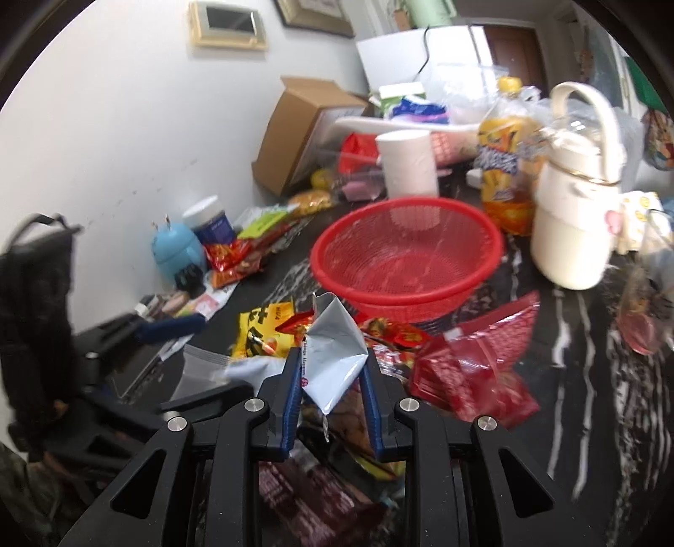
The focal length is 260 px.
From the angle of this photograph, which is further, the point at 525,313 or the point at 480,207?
the point at 480,207

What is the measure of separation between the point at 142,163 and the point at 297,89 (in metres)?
0.321

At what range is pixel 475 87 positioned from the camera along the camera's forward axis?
15.82 inches

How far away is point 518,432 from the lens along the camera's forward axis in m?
0.120

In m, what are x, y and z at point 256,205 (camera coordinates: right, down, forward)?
(-0.177, -0.194, 0.575)

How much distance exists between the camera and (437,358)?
0.118 m

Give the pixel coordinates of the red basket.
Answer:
[405, 290]

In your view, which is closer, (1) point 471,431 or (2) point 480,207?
(1) point 471,431

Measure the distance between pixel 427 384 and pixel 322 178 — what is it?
0.484 m

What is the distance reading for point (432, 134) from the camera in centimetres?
43.8

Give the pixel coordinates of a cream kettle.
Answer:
[573, 219]

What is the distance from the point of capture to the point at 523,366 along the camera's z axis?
0.154 meters

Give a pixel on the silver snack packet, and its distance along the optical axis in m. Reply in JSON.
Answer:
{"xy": [333, 362], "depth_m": 0.104}

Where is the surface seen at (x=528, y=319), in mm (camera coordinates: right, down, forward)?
(106, 17, 109)

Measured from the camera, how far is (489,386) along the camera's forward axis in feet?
0.330

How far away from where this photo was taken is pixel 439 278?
254mm

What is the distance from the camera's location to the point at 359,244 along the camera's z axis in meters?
0.297

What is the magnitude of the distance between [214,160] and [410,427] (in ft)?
1.845

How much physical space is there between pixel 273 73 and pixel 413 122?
1.322ft

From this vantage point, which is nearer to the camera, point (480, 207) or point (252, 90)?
point (480, 207)
